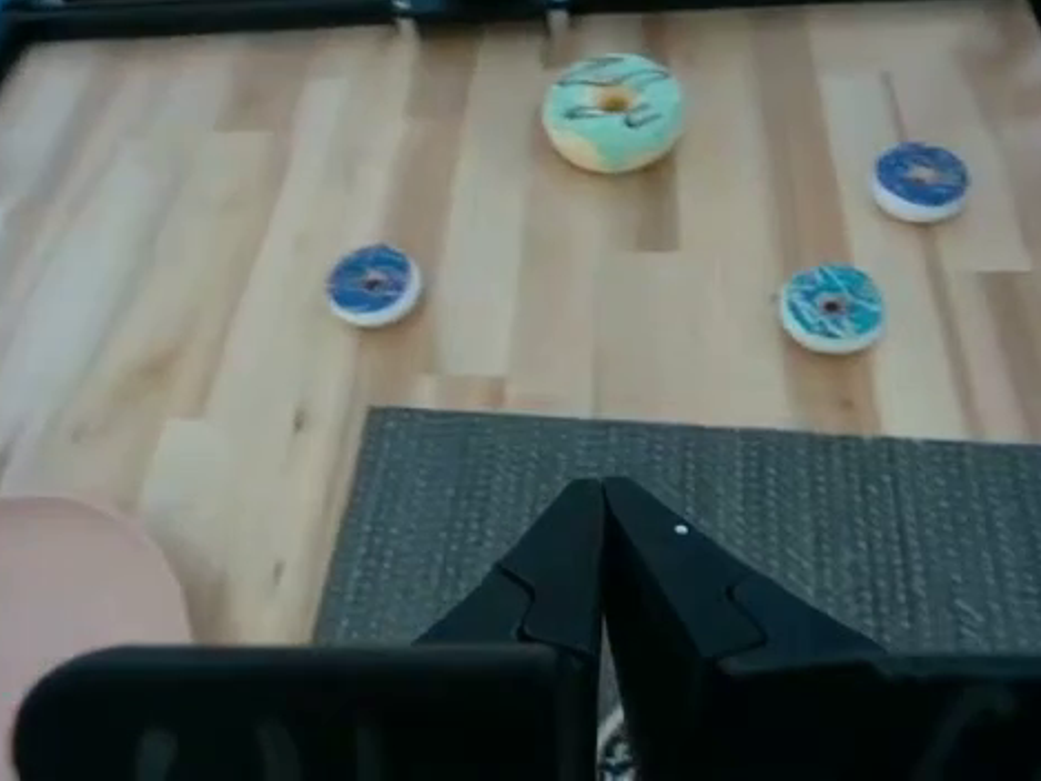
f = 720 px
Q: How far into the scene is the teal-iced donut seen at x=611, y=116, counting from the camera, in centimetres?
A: Roughly 40.8 cm.
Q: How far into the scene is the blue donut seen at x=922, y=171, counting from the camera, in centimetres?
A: Roughly 38.1 cm.
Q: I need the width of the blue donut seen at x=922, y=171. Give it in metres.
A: Best guess: 0.047 m.
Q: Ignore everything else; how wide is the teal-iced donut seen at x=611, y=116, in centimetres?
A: The teal-iced donut seen at x=611, y=116: about 8.0 cm.
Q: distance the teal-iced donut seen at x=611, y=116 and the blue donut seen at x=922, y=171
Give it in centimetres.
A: roughly 17.0 cm
